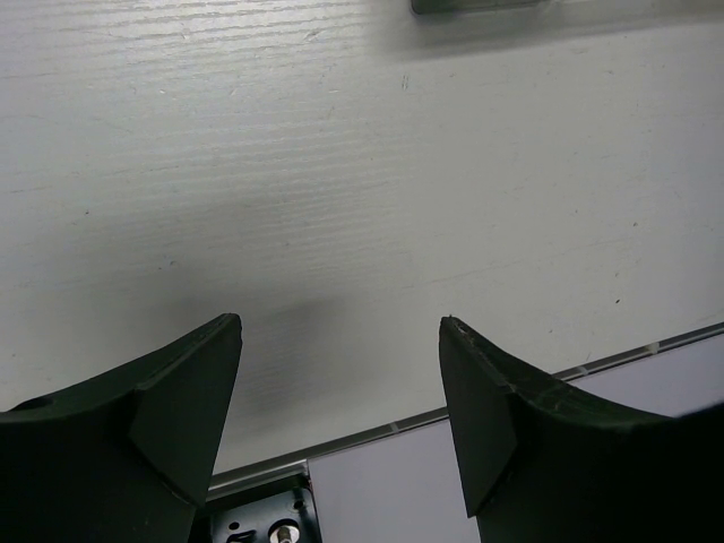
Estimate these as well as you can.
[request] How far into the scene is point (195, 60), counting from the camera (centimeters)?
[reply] 18.8 centimeters
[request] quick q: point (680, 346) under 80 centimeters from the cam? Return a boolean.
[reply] true
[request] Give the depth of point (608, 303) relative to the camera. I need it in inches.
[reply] 12.2 inches
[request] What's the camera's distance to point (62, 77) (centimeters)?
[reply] 17.7 centimeters
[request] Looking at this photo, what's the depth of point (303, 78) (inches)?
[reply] 8.0 inches
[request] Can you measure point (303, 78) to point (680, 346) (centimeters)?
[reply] 35.0 centimeters
